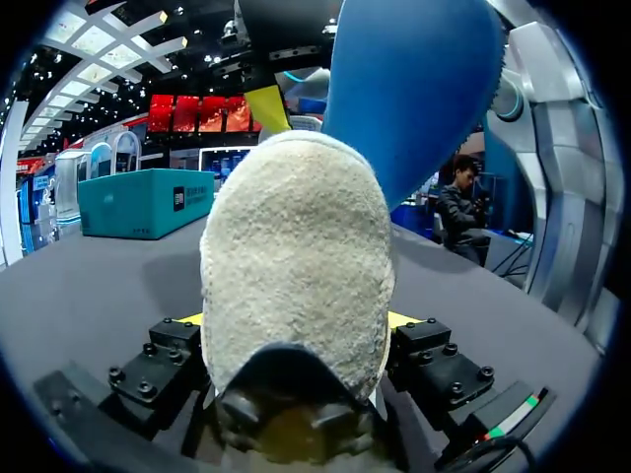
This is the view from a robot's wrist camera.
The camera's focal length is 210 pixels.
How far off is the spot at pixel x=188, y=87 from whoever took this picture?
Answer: 129.4 inches
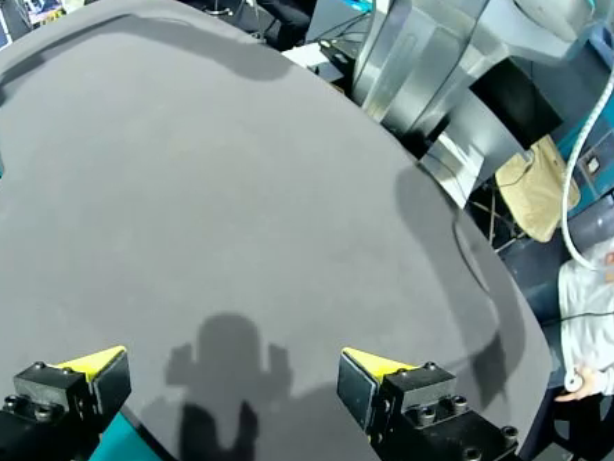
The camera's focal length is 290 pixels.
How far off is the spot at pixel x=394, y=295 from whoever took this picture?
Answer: 15.4 inches
